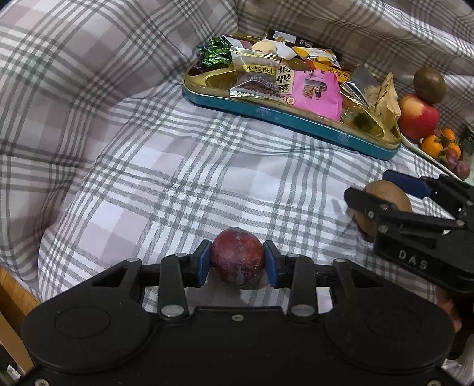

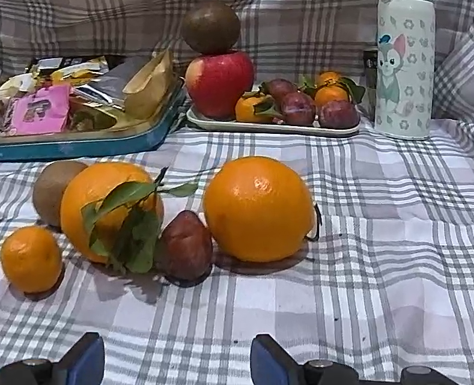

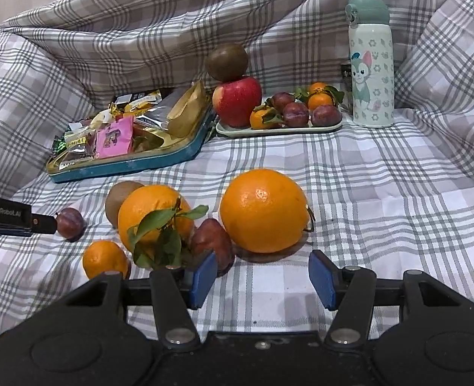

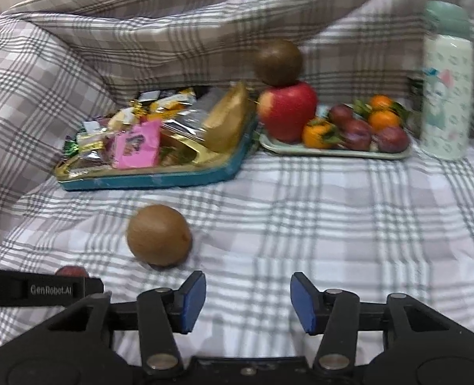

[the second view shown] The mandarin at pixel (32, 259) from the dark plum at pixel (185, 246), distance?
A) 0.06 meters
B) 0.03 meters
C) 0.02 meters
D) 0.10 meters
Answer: D
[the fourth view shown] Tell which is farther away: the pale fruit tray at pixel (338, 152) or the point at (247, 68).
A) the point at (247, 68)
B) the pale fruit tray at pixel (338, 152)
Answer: A
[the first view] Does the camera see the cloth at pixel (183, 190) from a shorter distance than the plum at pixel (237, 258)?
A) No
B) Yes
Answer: A
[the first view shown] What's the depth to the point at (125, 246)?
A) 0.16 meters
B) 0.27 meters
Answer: A
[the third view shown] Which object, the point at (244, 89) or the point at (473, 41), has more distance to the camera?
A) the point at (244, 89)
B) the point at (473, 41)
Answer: A
